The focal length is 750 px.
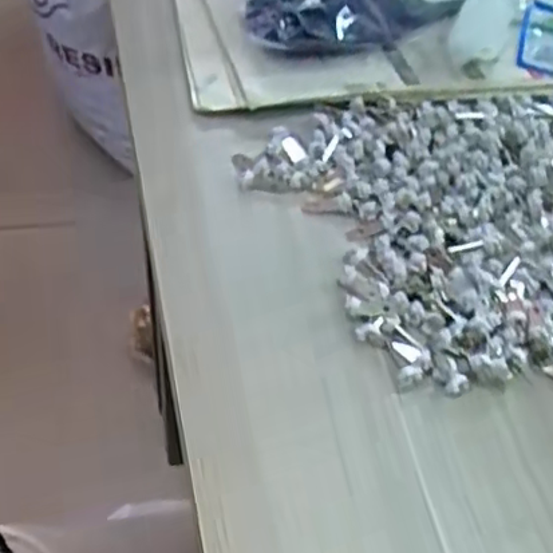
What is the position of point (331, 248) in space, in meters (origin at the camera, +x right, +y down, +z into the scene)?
(0.025, -0.013, 0.342)

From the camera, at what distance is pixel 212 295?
0.324 metres

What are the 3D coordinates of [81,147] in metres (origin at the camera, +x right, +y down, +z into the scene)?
(-0.347, -0.228, 1.332)

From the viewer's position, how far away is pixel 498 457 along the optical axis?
294mm

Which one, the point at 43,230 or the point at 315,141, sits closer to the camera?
the point at 315,141

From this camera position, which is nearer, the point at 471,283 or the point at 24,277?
the point at 471,283

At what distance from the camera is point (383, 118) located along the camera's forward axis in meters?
0.382

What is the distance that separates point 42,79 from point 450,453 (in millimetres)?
1074

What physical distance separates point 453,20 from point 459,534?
0.950 ft

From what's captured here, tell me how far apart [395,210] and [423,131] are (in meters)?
0.053

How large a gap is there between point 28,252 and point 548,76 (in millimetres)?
1024

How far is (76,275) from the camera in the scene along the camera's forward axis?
4.239ft

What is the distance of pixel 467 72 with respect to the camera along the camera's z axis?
403 millimetres

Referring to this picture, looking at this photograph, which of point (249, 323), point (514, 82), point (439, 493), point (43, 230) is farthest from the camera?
point (43, 230)

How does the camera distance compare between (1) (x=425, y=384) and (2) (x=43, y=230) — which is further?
(2) (x=43, y=230)

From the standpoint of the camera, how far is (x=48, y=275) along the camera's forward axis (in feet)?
4.233

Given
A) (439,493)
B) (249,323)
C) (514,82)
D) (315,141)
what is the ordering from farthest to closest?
(514,82), (315,141), (249,323), (439,493)

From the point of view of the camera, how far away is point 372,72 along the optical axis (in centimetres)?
40.3

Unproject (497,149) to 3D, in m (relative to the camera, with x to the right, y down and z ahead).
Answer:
(0.111, -0.064, 0.373)

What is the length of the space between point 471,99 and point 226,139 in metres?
0.132

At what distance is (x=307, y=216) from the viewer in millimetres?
353

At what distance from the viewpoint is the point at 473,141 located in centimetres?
37.3

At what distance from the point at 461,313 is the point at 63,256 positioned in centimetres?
104.8
